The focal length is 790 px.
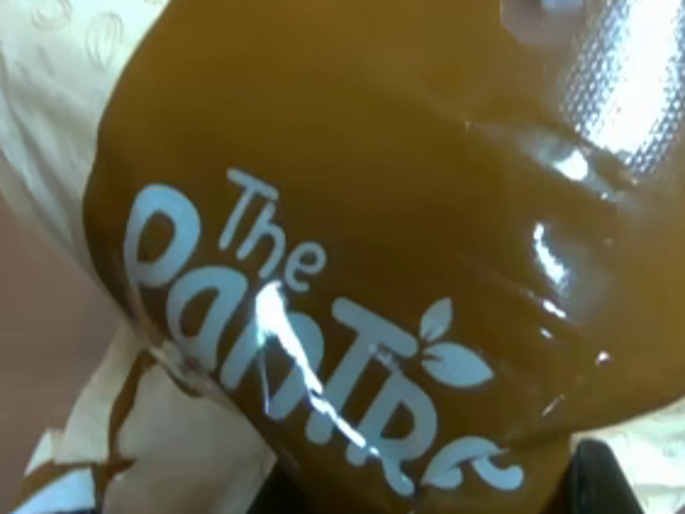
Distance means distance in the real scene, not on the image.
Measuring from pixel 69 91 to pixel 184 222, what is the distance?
2.1 cm

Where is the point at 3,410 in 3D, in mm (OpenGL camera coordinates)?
(-186, -84, -465)

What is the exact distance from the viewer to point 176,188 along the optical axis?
0.086m

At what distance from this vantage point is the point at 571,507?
0.071 meters

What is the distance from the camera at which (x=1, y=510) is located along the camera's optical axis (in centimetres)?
45.8

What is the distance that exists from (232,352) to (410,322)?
1.9cm

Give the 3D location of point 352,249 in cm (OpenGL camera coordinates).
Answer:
(0.1, 0.1, -7.9)

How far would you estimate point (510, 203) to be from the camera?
0.076 m

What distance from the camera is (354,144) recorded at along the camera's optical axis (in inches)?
3.16

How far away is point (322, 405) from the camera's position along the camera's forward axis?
0.256 feet

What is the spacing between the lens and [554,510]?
2.87 inches

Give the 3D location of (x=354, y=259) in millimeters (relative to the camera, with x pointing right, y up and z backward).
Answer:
(1, 0, -79)

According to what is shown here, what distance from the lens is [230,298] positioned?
0.273 ft

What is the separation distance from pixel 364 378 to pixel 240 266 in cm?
1.7

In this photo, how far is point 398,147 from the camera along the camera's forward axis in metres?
0.079
